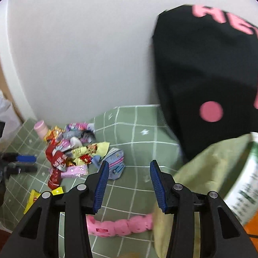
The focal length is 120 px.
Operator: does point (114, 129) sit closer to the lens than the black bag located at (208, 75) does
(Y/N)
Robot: N
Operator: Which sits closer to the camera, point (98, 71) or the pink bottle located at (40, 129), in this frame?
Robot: point (98, 71)
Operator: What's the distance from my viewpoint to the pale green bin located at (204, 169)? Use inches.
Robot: 5.1
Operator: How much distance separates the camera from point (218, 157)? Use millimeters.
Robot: 118
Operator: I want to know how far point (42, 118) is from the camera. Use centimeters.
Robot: 44.8
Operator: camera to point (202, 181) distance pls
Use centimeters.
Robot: 11.8
